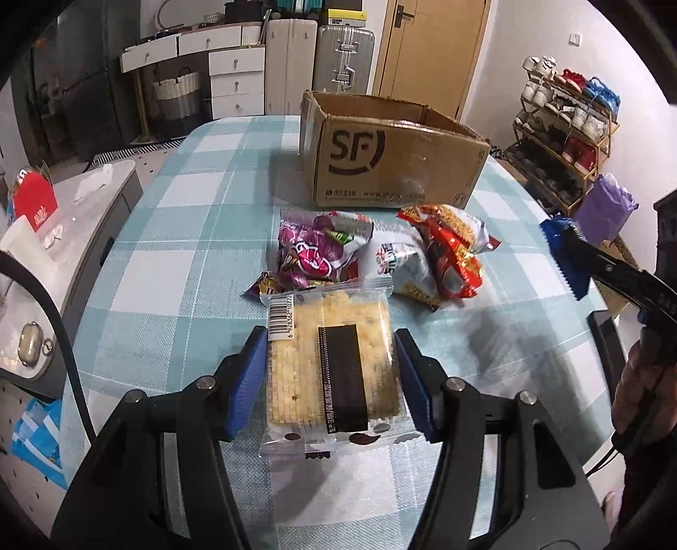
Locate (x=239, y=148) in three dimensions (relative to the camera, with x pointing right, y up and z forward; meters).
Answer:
(-0.157, 0.210, 0.402)

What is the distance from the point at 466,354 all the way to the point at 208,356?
0.709 ft

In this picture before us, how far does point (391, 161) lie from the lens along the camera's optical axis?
0.267 meters

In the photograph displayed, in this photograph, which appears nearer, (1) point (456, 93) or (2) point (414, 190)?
(2) point (414, 190)

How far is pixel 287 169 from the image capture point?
36.3 centimetres

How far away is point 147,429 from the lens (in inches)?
2.16

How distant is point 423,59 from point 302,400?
2645 mm

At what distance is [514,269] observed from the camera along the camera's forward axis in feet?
0.923

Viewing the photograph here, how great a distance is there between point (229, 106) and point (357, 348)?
1.822 metres

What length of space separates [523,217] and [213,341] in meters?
0.509

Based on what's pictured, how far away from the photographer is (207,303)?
8.18 inches

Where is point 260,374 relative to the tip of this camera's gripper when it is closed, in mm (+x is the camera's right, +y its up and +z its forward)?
(-31, -13, -23)

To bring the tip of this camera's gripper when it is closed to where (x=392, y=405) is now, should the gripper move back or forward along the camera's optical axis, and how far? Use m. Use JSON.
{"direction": "back", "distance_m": 0.031}

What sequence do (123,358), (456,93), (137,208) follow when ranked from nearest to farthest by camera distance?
(123,358)
(137,208)
(456,93)

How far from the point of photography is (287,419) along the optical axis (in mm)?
100

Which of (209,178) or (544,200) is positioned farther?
(544,200)

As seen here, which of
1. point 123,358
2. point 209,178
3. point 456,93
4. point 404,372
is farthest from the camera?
point 456,93

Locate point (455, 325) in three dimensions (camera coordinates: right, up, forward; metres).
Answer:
(0.118, -0.053, 0.220)

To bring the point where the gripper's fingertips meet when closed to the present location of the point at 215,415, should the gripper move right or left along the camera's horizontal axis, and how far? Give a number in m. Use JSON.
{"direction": "left", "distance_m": 0.036}

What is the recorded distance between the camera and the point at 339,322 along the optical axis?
131 mm

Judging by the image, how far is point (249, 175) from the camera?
345mm

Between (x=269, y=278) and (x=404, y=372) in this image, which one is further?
(x=269, y=278)

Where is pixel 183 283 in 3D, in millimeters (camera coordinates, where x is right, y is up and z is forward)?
(-136, -14, 217)

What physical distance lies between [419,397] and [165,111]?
200.9cm

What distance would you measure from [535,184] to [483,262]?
1.650 metres

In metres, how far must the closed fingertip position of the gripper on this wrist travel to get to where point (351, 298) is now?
0.024

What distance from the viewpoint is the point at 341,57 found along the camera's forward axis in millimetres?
1231
